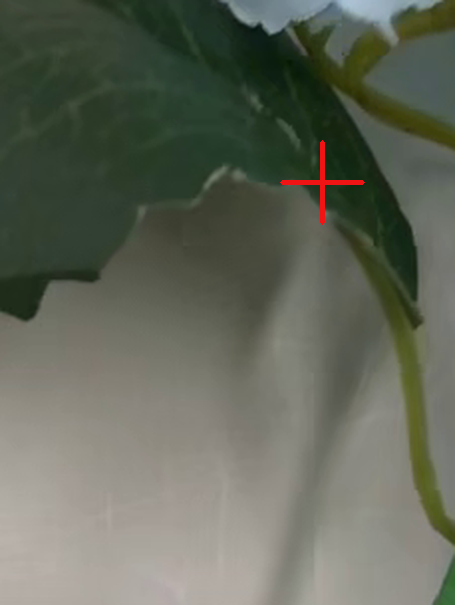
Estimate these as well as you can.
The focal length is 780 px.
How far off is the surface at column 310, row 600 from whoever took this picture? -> about 103 millimeters
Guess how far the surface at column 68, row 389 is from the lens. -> about 105 millimeters
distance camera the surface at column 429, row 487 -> about 105 millimeters
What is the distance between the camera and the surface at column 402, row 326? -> about 107 millimeters
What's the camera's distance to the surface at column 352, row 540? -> about 105 millimeters
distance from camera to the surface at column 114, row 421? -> about 105 millimeters
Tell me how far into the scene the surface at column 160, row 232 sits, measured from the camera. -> about 109 millimeters
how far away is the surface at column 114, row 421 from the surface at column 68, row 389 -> about 8 millimeters
